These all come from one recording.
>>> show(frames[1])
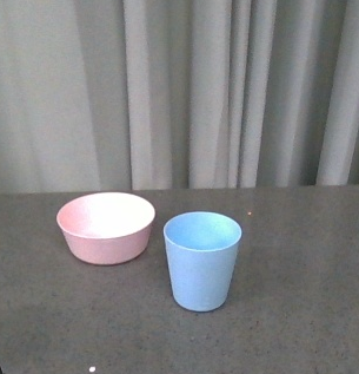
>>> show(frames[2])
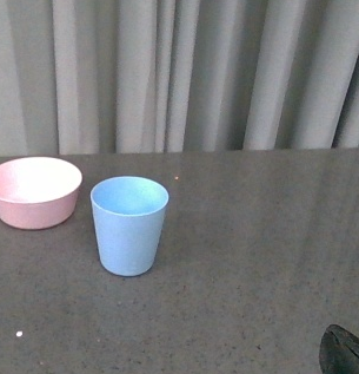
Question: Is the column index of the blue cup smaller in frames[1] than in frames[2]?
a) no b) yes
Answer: a)

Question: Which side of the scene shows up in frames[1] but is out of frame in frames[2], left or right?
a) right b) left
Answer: b)

